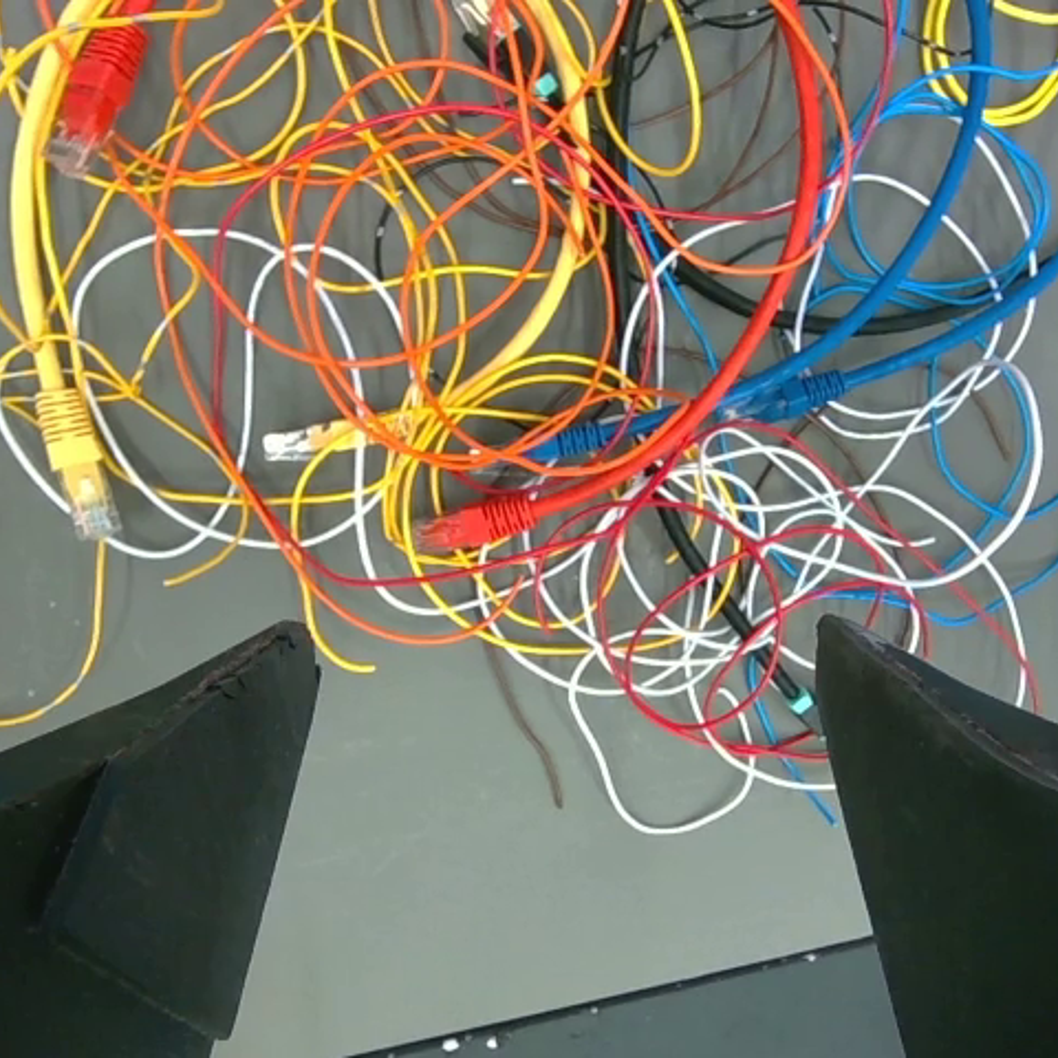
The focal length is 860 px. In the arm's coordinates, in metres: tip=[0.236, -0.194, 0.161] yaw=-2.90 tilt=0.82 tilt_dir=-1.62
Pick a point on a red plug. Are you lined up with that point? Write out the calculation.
Red plug: at (100, 82)
Spot straight below the gripper: (444, 551)
Error right in the picture ≈ -0.092 m
Error up in the picture ≈ 0.131 m
Picture right, in the arm's axes = (cos(yaw), sin(yaw)) = (cos(-2.90), sin(-2.90)) = (-0.971, -0.239)
Picture up, in the arm's axes = (-sin(yaw), cos(yaw)) = (0.239, -0.971)
Move = error right × picture right + error up × picture up = -0.092 × (-0.971, -0.239) + 0.131 × (0.239, -0.971) = (0.121, -0.105) m
Goal = tip + move = (0.236, -0.194) + (0.121, -0.105) = (0.357, -0.299) m
Distance to move = √(0.121² + (-0.105)²) = 0.160 m
Lined up (within 0.02 m)? 0.160 ≥ 0.02, so no
